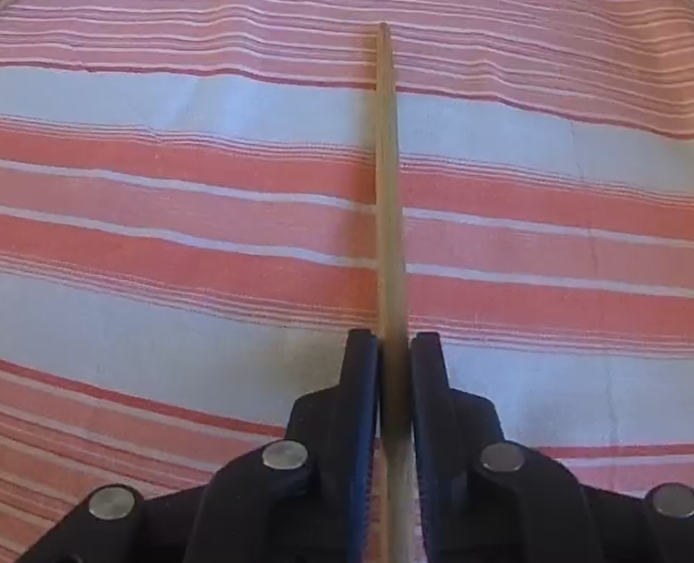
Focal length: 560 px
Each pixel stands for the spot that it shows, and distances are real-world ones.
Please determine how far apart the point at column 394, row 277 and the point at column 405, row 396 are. 0.031 meters
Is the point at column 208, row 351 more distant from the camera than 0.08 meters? yes
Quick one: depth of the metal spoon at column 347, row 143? not in this picture
